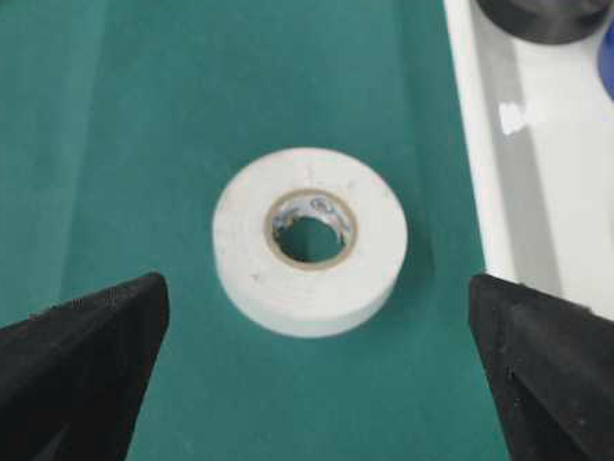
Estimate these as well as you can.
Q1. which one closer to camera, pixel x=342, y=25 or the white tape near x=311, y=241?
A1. the white tape near x=311, y=241

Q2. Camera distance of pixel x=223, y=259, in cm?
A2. 33.7 centimeters

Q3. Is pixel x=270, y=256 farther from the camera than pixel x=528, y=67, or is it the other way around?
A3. pixel x=528, y=67

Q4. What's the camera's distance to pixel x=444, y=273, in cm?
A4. 35.5 centimeters

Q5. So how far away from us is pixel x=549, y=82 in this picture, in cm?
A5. 40.4 centimeters

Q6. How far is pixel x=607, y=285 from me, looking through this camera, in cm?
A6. 35.6 centimeters

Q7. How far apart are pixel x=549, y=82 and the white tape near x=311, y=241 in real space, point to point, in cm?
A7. 13.6 centimeters

